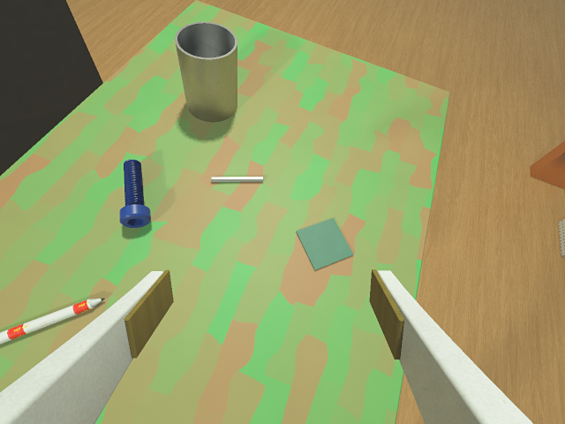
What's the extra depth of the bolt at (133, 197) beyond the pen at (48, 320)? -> By about 56mm.
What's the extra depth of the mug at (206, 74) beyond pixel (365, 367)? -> By about 62mm.
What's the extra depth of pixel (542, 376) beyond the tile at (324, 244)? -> By about 823mm.
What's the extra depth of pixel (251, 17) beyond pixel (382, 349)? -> By about 1776mm.
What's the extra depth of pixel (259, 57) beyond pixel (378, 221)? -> By about 127mm.
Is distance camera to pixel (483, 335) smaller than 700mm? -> no
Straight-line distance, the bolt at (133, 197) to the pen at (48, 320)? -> Roughly 139mm in a straight line.
